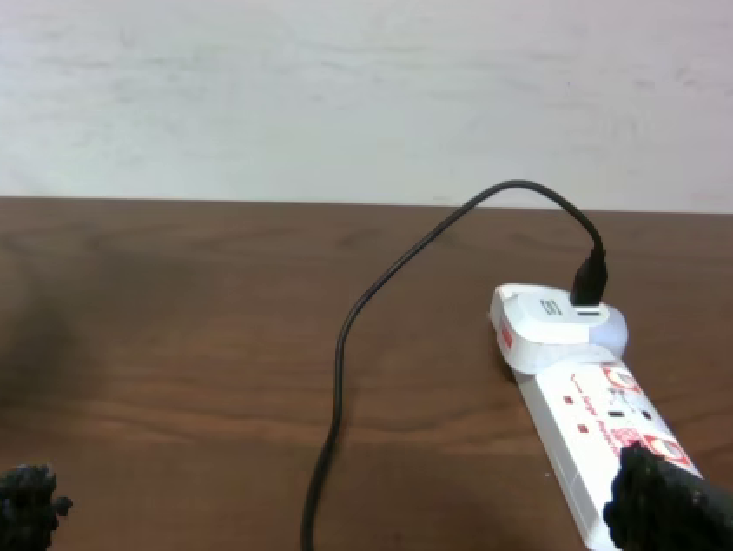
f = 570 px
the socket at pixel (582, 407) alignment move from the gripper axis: right 14 cm; down 10 cm
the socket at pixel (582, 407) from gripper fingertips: 26 cm
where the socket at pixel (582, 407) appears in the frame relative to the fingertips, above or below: above
